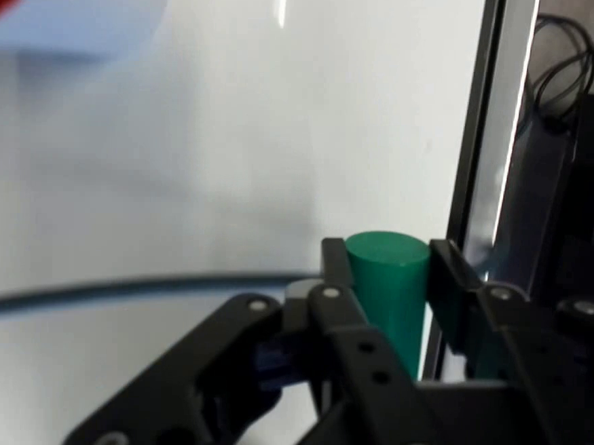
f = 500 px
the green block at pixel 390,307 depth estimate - 16 cm
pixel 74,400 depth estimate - 29 cm
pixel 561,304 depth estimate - 12 cm
